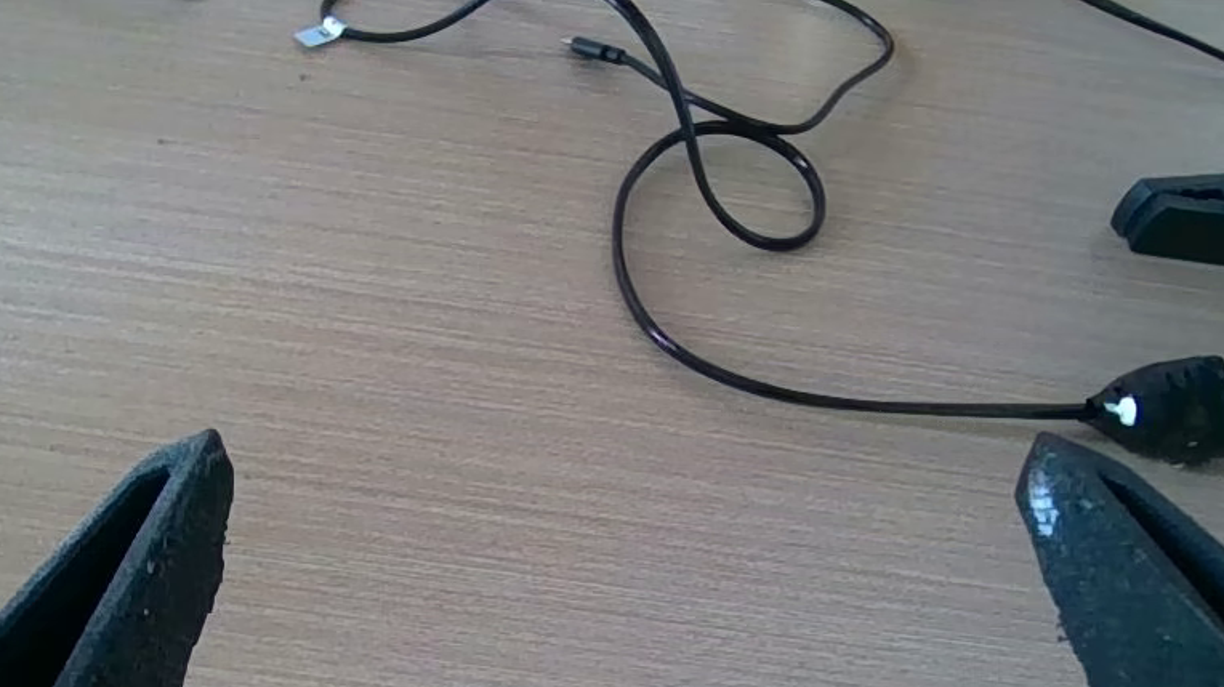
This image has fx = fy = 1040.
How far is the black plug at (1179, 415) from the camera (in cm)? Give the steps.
Real span ≈ 3.0 cm
Edges: (1171, 360), (1187, 463)
Span in the image = sqrt((1187 - 1171)^2 + (463 - 360)^2) = 104 px
Distance = focal length * real span / span in the image = 1040 * 3.0 / 104 = 30.0 cm
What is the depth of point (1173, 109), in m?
0.40
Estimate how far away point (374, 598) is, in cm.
26.2
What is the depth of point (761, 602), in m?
0.27
